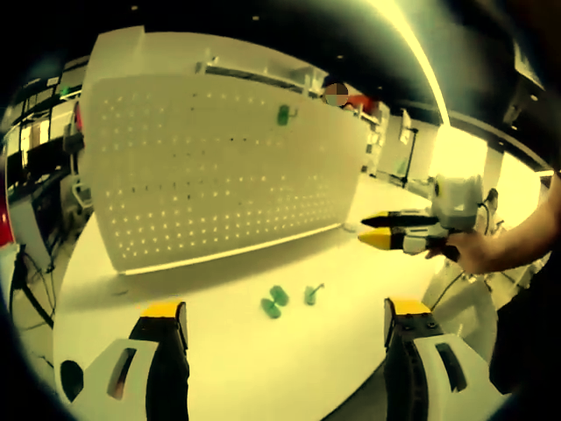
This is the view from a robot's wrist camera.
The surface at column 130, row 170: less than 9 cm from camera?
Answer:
no
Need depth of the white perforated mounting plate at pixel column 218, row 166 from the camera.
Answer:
approximately 31.4 cm
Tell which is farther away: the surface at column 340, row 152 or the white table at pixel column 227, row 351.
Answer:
the surface at column 340, row 152
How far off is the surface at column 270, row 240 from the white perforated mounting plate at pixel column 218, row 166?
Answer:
approximately 23.5 cm
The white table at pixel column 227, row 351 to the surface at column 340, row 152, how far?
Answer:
approximately 52.3 cm
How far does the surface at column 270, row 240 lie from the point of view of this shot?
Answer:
approximately 47.4 cm
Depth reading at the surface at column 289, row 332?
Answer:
approximately 26.3 cm
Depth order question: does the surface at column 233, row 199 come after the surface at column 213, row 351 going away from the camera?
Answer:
yes
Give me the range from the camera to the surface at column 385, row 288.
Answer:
approximately 37.5 cm
